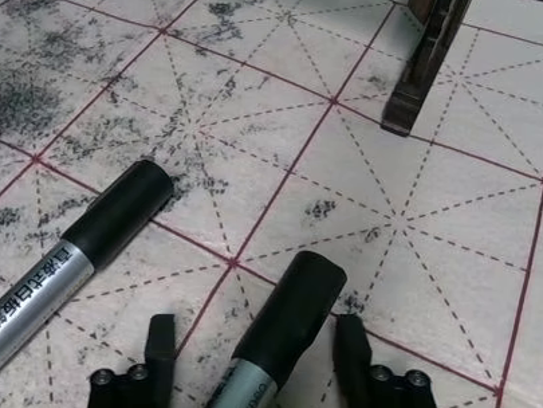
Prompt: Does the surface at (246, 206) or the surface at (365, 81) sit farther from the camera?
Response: The surface at (365, 81)

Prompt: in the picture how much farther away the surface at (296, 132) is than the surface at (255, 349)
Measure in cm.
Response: Approximately 7.4 cm

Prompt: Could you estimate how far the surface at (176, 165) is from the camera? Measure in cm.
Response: Approximately 22.8 cm

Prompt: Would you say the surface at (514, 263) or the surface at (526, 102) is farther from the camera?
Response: The surface at (526, 102)

